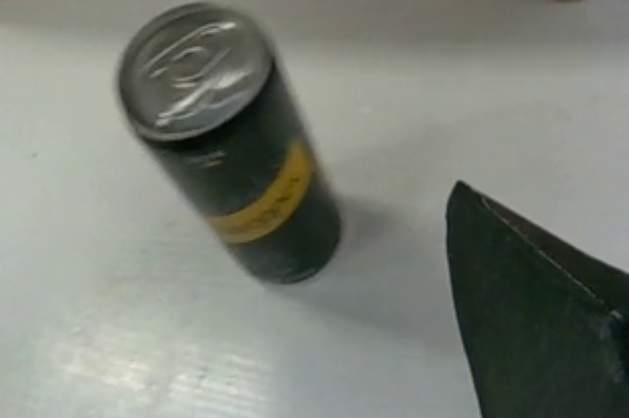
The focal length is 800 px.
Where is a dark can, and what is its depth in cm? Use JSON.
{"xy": [207, 101], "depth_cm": 25.8}
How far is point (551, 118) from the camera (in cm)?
37.2
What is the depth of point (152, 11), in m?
0.489
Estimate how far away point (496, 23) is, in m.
0.409
